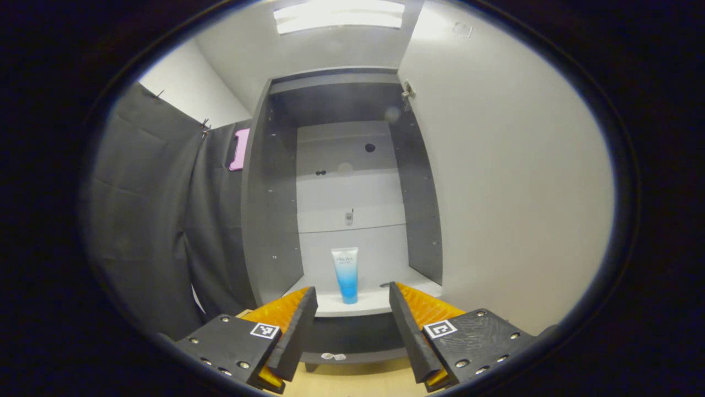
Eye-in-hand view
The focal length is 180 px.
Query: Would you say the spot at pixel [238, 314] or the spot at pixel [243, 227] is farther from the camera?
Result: the spot at pixel [238, 314]
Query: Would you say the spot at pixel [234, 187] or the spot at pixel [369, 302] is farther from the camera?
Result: the spot at pixel [234, 187]
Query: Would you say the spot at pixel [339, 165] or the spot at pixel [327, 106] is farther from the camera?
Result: the spot at pixel [339, 165]
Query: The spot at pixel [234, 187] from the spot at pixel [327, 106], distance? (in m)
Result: about 0.710 metres
